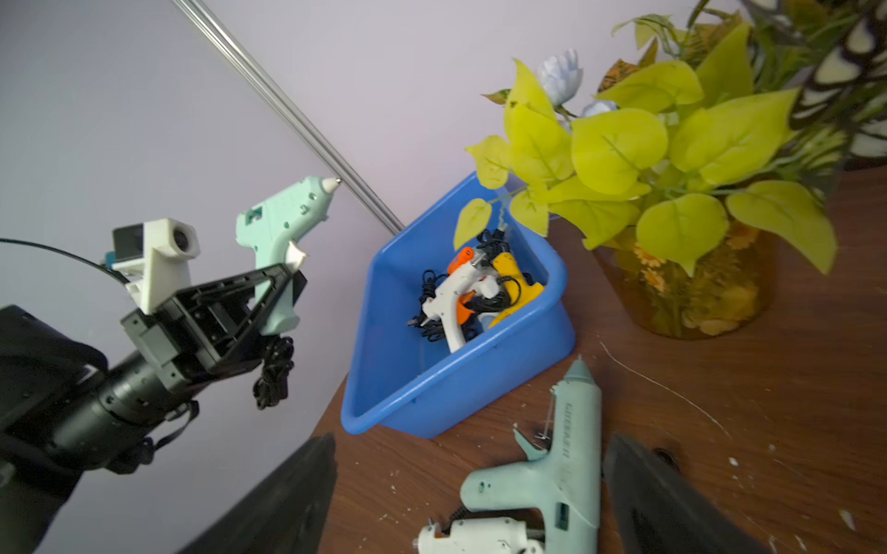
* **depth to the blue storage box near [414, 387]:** 33 centimeters
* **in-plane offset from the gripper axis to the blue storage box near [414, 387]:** Left 5 centimeters, then down 16 centimeters
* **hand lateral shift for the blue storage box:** Left 5 centimeters
